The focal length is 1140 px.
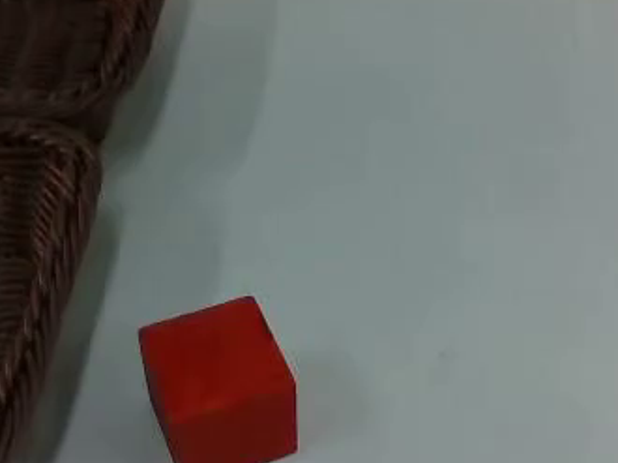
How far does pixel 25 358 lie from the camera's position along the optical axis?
0.420 meters

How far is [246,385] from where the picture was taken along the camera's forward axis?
425mm

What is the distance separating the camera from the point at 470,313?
20.14 inches

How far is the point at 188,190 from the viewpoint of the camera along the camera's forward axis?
575 mm

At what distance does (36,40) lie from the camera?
0.637 m

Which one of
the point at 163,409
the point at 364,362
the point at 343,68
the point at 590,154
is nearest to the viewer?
the point at 163,409

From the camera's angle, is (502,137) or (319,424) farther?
(502,137)

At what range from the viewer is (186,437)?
42.4 centimetres

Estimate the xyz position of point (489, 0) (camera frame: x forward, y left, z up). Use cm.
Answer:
(68.2, -10.4, 13.2)

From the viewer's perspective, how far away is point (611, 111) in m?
0.609

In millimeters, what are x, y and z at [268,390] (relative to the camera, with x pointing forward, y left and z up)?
(424, 15, -60)

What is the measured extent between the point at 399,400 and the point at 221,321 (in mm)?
86

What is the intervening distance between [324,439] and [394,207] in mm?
142

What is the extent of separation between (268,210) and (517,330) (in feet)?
0.450

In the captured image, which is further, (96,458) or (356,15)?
(356,15)

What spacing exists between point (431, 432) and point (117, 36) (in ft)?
0.797

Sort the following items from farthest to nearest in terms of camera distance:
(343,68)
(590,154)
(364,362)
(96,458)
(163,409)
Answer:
(343,68), (590,154), (364,362), (96,458), (163,409)

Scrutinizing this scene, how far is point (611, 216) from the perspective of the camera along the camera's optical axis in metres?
0.554

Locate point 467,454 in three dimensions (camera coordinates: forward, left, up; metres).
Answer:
(0.458, -0.064, -0.090)

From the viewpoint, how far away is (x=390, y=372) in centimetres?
48.9

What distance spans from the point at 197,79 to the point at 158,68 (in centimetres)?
2.6

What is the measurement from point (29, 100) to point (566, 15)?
0.317 meters

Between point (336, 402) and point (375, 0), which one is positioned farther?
point (375, 0)
